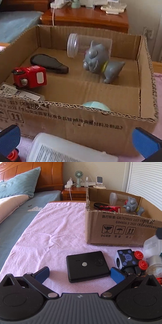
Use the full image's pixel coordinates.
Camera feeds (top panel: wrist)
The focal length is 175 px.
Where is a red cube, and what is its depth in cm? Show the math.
Pixel: (30, 76)
Edges: (13, 79), (46, 75)
Size in pixels = √((46 - 13)² + (79 - 75)²) = 33 px
Real size ≈ 5.3 cm
Distance = focal length · real size / size in pixels = 175 · 5.3 / 33 = 28.1 cm
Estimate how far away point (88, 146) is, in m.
0.21
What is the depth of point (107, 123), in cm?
17.4
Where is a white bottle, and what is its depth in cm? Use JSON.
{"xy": [69, 157], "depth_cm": 14.9}
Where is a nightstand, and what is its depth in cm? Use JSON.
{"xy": [87, 16], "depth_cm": 87.2}
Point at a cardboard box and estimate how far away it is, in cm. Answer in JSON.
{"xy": [83, 121], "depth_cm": 18.1}
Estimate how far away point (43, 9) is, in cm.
102.2
